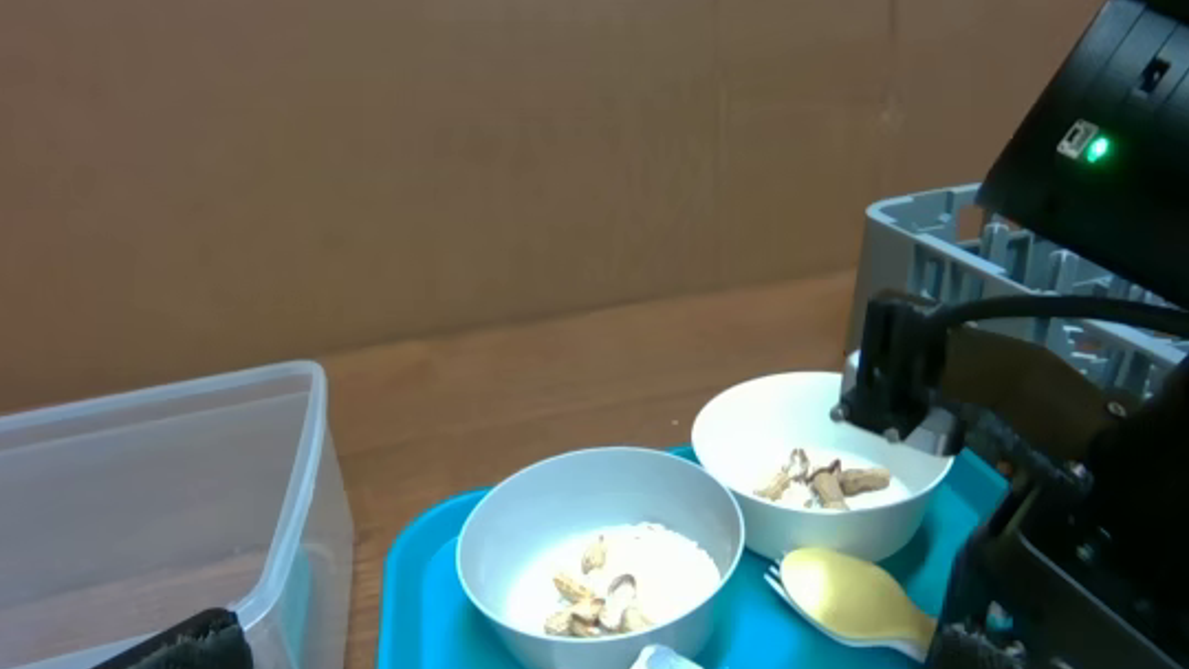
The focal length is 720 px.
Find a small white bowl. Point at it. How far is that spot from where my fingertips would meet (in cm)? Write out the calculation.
Where the fingertips would meet: at (584, 650), depth ≈ 9.5 cm
Small white bowl: at (762, 419), depth ≈ 38.8 cm
Forward = object depth - fingertip depth = 38.8 - 9.5 = 29.3 cm
Right of the fingertips ≈ 9.4 cm
Down from the fingertips ≈ -2.2 cm
Straight-line distance = sqrt(forward^2 + right^2 + down^2) = sqrt(29.3^2 + 9.4^2 + (-2.2)^2) = 30.8 cm
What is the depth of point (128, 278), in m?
0.564
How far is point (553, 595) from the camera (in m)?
0.322
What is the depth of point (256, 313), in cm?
59.1
